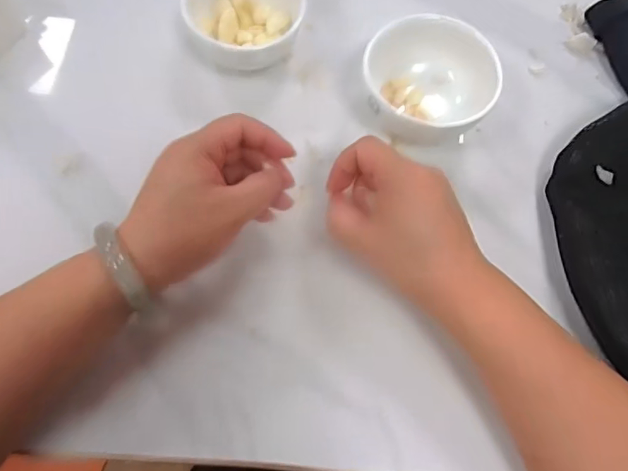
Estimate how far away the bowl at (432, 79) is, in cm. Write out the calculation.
Endpoints: (363, 79), (503, 79)
Actual size ≈ 10.4 cm
Apparent size = 503 - 363 = 140 px
Focal length ≈ 470 px
Depth = focal length · actual size / apparent size = 470 · 10.4 / 140 = 34.9 cm
